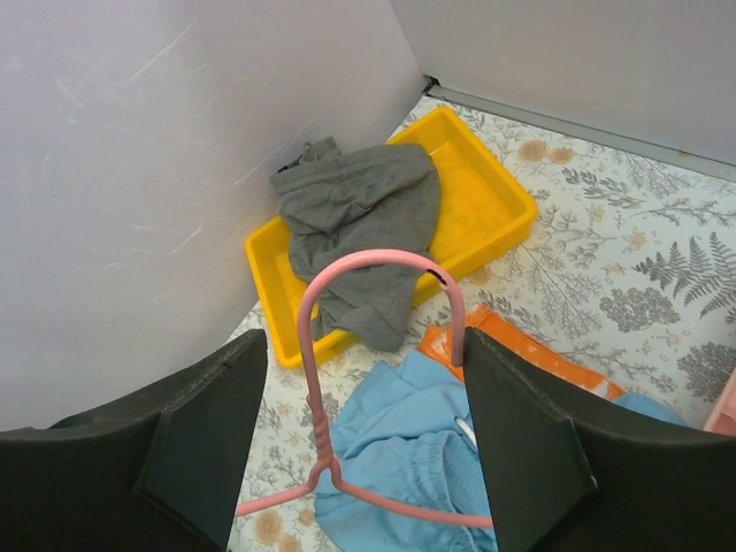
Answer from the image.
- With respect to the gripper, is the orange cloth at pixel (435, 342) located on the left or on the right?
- For the orange cloth at pixel (435, 342), it's right.
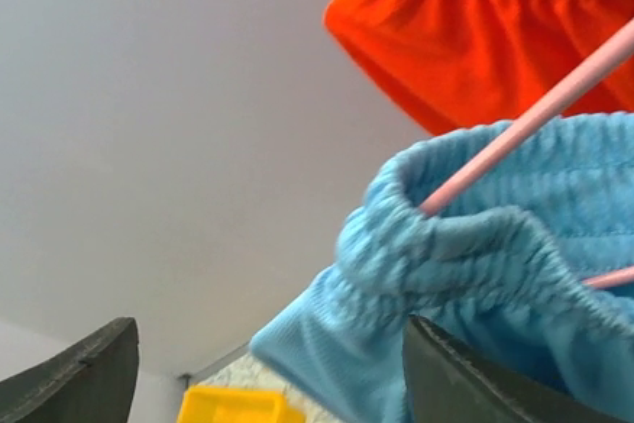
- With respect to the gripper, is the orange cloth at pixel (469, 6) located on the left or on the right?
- For the orange cloth at pixel (469, 6), it's right.
